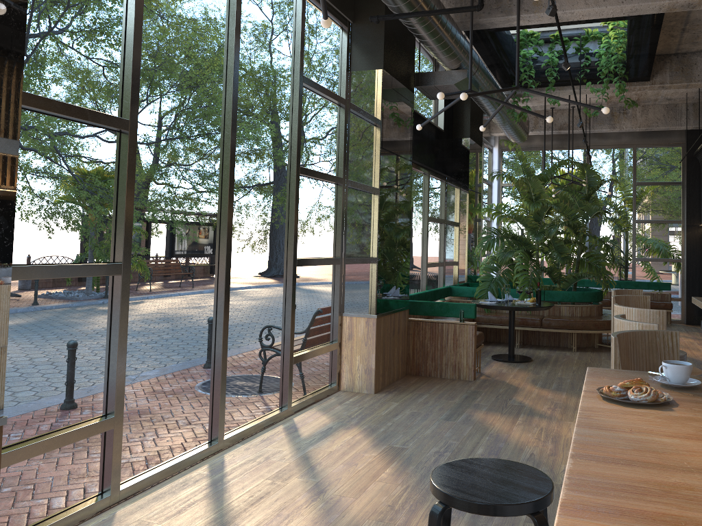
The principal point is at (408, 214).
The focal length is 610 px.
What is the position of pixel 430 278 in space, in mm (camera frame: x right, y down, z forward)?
(340, 996, 9458)

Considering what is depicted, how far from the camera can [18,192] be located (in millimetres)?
2880

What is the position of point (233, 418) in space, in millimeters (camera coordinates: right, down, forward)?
(-1306, 1519, 4534)

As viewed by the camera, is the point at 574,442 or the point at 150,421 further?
the point at 150,421

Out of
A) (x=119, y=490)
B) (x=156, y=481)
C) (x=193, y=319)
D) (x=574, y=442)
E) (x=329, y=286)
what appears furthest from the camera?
(x=329, y=286)

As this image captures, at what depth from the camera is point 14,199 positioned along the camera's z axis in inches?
94.1

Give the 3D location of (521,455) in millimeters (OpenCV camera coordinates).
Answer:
(803, 1723, 4340)

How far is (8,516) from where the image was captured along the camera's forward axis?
2.85 m

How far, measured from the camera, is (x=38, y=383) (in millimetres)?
2991

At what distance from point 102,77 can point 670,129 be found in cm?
1142

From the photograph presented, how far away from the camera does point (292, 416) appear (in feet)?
17.0

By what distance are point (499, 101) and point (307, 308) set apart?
2.57m

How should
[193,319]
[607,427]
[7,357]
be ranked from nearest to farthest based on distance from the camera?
[607,427], [7,357], [193,319]

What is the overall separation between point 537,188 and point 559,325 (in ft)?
7.84

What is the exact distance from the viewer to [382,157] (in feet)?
20.4

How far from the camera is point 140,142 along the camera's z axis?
3.62 m

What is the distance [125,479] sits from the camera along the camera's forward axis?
3528mm

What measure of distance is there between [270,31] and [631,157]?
1017 cm

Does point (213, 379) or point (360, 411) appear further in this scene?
point (360, 411)

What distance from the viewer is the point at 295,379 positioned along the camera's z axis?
5.42 m

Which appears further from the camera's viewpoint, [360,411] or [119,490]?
[360,411]

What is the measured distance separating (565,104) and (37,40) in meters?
10.8

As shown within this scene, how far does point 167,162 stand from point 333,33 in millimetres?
2814
